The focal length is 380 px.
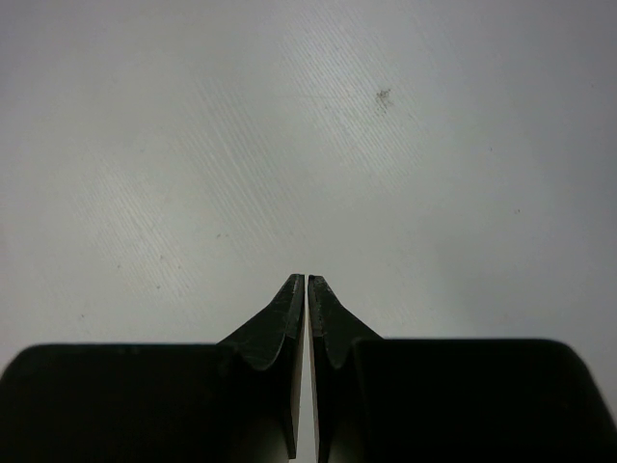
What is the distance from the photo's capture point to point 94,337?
327mm

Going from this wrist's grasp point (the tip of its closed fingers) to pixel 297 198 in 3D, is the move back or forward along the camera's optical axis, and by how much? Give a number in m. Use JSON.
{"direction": "forward", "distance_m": 0.167}

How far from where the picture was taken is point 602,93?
299mm

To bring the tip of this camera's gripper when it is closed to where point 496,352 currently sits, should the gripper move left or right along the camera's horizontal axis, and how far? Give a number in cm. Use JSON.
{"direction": "right", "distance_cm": 1.6}

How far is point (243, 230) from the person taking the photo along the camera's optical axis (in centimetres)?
31.9

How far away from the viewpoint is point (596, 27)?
0.300 m

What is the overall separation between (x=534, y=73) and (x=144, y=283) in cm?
36.7

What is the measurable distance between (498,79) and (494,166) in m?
0.071

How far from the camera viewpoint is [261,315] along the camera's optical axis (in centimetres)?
9.9

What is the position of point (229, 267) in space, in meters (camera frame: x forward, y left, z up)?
(0.319, 0.063, -0.032)

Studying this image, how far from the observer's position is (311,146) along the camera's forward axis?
1.036ft

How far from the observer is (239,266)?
1.045 feet

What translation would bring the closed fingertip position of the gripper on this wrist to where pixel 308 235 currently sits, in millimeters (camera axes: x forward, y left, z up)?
(166, -3, 16)

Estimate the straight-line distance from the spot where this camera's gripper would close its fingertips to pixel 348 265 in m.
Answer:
0.167

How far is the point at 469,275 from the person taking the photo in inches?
12.00

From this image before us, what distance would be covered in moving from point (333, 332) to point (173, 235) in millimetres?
265

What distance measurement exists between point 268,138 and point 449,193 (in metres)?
0.156

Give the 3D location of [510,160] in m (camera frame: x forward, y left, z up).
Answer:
(0.304, -0.166, 0.056)

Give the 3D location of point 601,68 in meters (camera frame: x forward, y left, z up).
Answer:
(0.300, -0.236, 0.129)

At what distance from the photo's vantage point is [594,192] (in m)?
0.298

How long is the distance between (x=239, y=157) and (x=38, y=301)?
0.219 m
